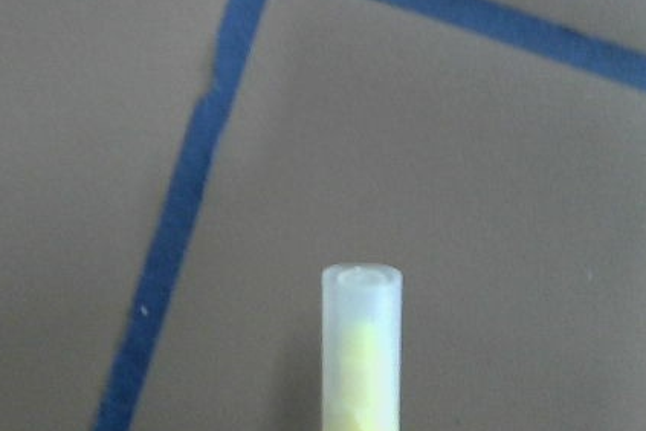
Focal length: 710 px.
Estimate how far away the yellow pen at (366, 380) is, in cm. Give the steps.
Physical size ≈ 1.5 cm
Opposite edges: (323, 380), (399, 380)
Size in pixels = 399 − 323 = 76 px
Depth = focal length × physical size / size in pixels = 710 × 1.5 / 76 = 14.0 cm
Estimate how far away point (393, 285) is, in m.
0.144
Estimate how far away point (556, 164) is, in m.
0.201
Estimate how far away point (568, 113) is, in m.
0.201
